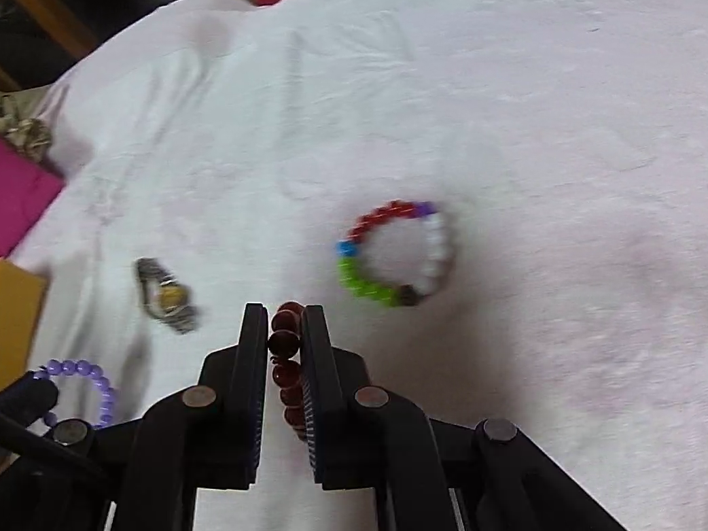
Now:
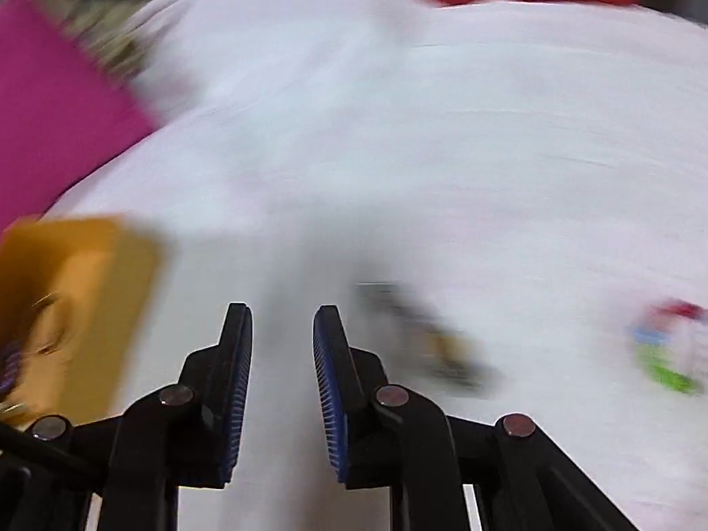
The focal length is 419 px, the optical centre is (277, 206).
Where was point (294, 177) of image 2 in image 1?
[116, 198]
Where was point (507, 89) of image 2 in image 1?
[275, 63]
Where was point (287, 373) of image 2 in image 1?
[91, 342]
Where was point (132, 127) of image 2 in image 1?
[42, 195]
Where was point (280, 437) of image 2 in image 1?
[83, 388]
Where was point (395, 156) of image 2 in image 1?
[175, 158]
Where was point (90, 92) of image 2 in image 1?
[7, 176]
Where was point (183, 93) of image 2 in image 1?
[77, 158]
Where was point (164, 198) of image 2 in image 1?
[52, 242]
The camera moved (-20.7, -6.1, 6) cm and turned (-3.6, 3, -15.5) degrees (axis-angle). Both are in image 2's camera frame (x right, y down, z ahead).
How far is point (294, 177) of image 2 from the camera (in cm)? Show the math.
Same point in image 1: (116, 198)
Lens distortion: too large to triangulate
Depth by eye ≈ 37.4 cm
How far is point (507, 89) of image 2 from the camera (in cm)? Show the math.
Same point in image 1: (275, 63)
Lens distortion: too large to triangulate
Depth by eye ≈ 35.8 cm
